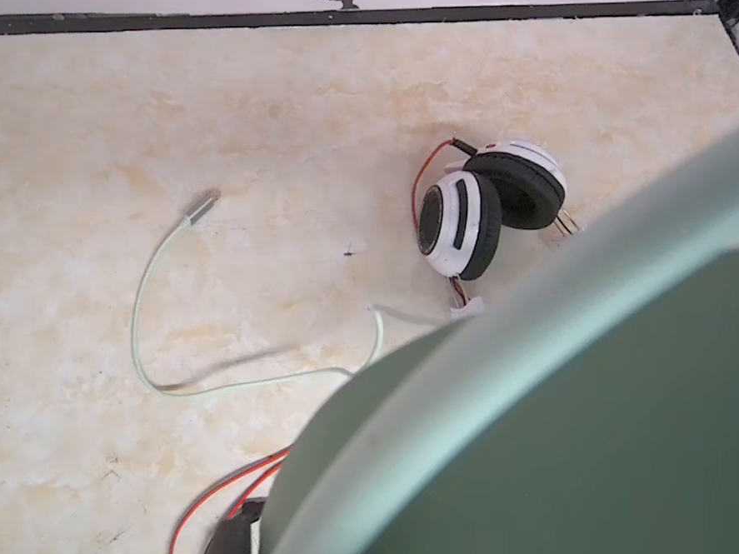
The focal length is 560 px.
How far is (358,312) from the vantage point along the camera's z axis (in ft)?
1.905

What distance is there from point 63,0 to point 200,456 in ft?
1.725

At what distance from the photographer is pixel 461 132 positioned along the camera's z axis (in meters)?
0.685

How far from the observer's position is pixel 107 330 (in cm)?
50.8

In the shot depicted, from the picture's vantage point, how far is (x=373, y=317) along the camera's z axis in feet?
1.913

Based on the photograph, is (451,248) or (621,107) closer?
(451,248)

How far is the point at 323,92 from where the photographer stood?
0.656m

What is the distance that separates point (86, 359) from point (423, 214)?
36.0 centimetres

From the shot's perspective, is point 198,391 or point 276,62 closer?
point 198,391

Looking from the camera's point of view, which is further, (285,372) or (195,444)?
(285,372)

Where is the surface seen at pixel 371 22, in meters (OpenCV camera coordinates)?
(-0.002, -0.311, 0.725)

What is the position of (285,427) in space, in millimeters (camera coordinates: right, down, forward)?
(-82, 130, 526)

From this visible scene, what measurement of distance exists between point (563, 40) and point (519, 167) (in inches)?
11.71

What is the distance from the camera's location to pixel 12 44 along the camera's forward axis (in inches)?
22.50

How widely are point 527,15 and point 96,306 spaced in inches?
25.96

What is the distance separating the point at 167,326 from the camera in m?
0.524

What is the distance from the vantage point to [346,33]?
693mm
